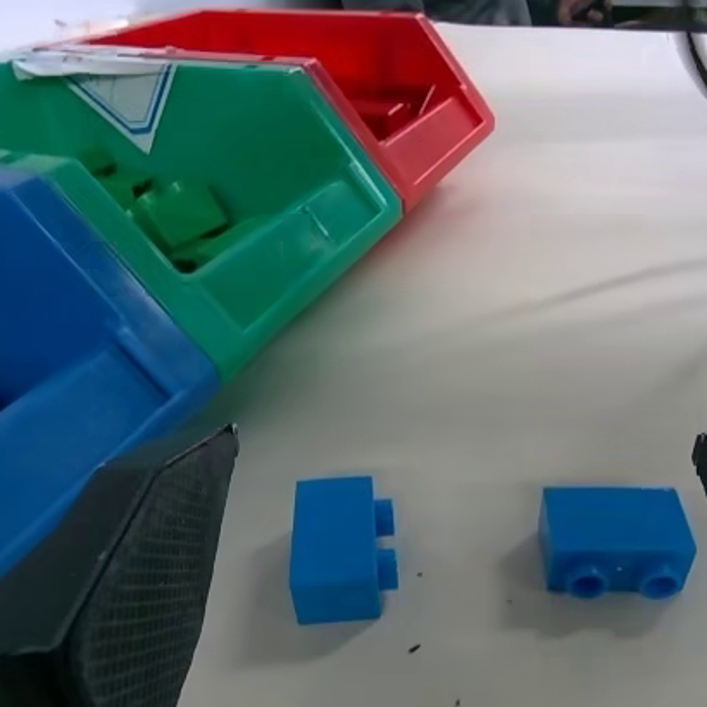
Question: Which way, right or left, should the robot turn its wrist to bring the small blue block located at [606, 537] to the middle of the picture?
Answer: right

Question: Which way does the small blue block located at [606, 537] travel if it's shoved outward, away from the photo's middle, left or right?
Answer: right

